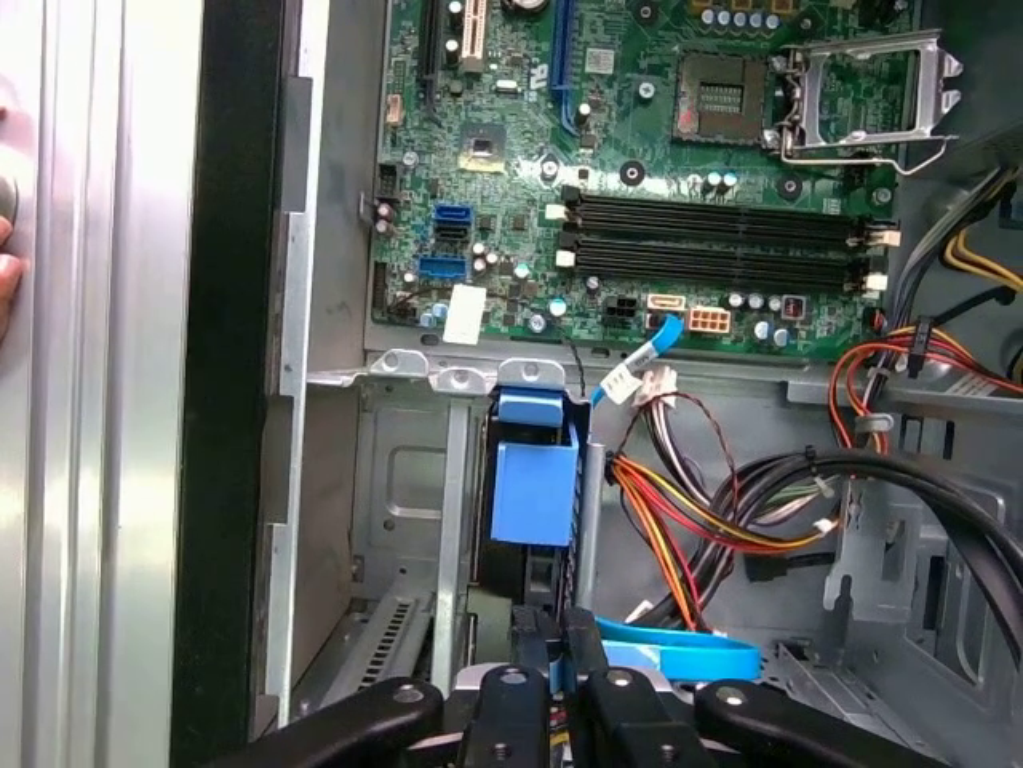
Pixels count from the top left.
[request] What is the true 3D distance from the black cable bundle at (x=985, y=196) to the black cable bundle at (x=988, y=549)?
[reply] Around 17 cm, point to point.
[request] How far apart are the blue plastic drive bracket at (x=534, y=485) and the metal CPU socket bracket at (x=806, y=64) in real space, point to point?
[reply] That's roughly 26 cm.
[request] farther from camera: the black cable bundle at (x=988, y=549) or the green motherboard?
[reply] The green motherboard, it's more distant.
